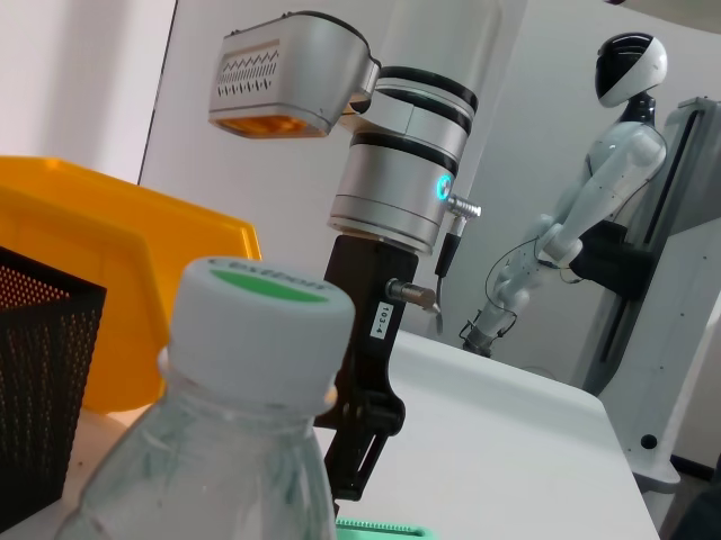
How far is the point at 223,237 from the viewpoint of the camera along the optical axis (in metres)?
0.512

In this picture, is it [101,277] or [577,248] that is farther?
[577,248]

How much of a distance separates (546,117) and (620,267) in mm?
778

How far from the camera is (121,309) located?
398 millimetres

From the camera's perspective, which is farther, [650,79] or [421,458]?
[650,79]

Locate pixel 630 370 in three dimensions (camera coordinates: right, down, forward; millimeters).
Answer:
(775, 274, 1937)

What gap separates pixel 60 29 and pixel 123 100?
0.464 feet

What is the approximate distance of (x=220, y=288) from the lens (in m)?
0.113

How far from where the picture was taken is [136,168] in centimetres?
84.9

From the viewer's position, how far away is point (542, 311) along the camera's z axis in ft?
8.154

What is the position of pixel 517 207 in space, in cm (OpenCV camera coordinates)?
(60.3, -24.1, 252.3)

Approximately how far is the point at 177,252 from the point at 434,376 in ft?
0.927

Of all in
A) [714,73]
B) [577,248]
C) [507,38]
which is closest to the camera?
[507,38]

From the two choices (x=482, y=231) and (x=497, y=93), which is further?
(x=482, y=231)

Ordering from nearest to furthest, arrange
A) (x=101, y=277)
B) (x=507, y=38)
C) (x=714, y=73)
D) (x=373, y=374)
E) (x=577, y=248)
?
(x=373, y=374) < (x=101, y=277) < (x=507, y=38) < (x=577, y=248) < (x=714, y=73)

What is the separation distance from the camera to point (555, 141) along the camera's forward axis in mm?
2466

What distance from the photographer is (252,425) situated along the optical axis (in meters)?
0.118

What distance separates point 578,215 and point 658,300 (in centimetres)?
33.5

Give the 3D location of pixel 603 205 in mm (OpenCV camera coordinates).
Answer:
(644, -175, 1780)

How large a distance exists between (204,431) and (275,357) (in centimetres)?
2.0

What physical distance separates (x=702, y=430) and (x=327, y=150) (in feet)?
8.021

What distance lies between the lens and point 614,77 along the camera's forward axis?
6.219ft

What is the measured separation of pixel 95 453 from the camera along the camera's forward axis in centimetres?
38.4
